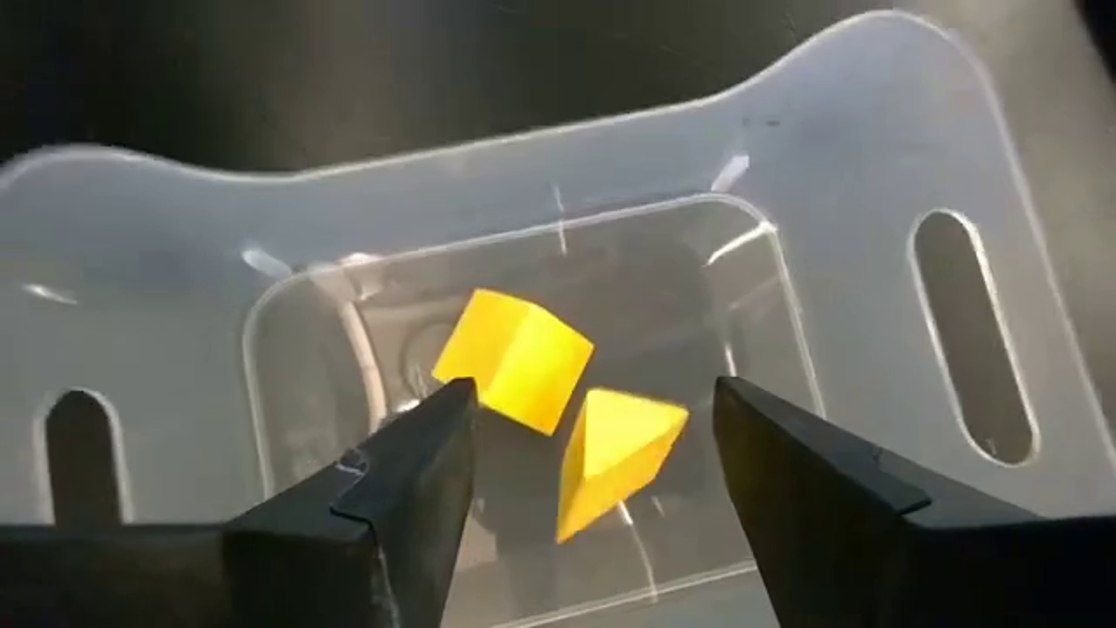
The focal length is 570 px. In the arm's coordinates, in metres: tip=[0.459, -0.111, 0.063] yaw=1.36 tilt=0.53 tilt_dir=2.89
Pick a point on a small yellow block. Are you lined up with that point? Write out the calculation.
Small yellow block: pixel (517, 349)
Going straight down, the gripper lands at: (581, 407)
Offset right in the image ≈ -0.020 m
Offset up in the image ≈ 0.017 m
Image right, in the arm's axes = (cos(yaw), sin(yaw)) = (cos(1.36), sin(1.36)) = (0.209, 0.978)
Image up, in the arm's axes = (-sin(yaw), cos(yaw)) = (-0.978, 0.209)
Move = offset right × image right + offset up × image up = -0.020 × (0.209, 0.978) + 0.017 × (-0.978, 0.209) = (-0.021, -0.016) m
New position = tip + move = (0.459, -0.111) + (-0.021, -0.016) = (0.438, -0.127) m
Length of the move = √((-0.021)² + (-0.016)²) = 0.026 m
Lined up (within 0.02 m)? 0.026 ≥ 0.02, so no
